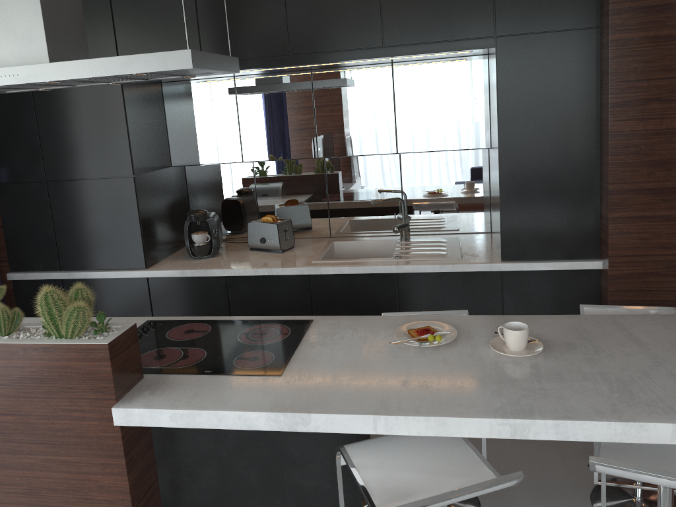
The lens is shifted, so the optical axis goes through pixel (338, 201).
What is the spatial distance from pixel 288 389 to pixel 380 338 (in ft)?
1.58

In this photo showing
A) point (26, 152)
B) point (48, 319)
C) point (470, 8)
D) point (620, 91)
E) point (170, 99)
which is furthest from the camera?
point (170, 99)

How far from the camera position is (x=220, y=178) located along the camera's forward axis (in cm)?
401

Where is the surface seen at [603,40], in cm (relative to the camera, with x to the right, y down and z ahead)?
(127, -77, 279)

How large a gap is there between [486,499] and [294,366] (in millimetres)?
1072

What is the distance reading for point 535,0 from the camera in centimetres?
284

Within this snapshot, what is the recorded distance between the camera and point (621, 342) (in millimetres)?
2035

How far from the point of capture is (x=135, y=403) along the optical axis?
1862 millimetres

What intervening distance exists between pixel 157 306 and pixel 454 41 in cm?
228

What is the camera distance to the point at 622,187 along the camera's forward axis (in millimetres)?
2791

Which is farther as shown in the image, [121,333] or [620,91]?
[620,91]

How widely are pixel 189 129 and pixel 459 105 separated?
1.71 m

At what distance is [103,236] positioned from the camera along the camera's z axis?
3493 mm

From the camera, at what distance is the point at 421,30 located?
2.96 metres

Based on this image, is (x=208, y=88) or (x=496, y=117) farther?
(x=208, y=88)

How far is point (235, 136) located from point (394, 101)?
1037 millimetres

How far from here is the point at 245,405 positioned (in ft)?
5.90

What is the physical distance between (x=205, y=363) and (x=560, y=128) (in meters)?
2.03

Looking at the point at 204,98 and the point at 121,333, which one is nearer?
the point at 121,333

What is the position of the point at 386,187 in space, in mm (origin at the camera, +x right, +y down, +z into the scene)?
(318, -89, 3818)

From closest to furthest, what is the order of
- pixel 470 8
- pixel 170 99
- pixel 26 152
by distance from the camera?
pixel 470 8 → pixel 26 152 → pixel 170 99

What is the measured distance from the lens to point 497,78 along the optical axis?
2935mm

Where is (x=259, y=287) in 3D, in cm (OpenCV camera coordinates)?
(-46, 50, 337)
